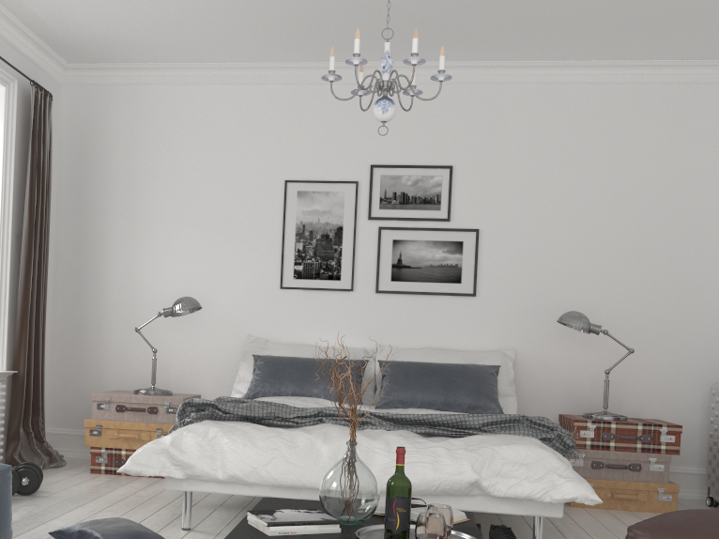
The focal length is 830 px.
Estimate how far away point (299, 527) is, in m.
2.78
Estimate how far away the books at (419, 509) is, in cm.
308.3
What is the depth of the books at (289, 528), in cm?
279.0
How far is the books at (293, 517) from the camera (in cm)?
279.6
